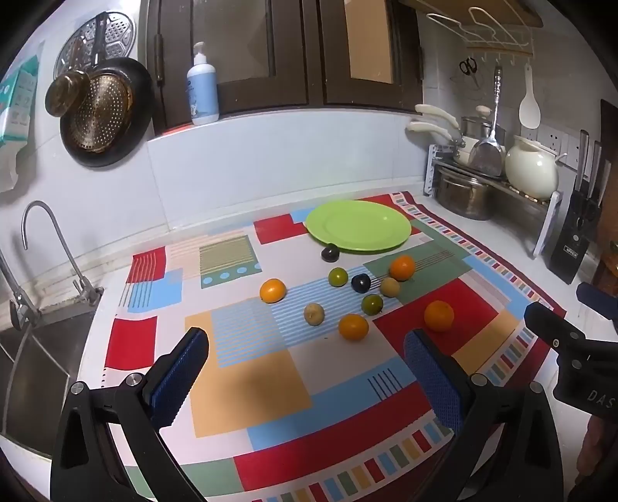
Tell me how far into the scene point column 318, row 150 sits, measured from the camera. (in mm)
Roughly 487 mm
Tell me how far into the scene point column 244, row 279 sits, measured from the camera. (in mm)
Roughly 372 mm
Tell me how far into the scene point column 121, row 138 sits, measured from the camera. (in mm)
Roughly 284 mm
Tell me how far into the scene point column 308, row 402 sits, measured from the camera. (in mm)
Roughly 206 mm
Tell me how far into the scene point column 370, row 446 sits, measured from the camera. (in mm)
Roughly 162 mm
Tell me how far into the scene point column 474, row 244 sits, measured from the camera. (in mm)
Roughly 420 mm
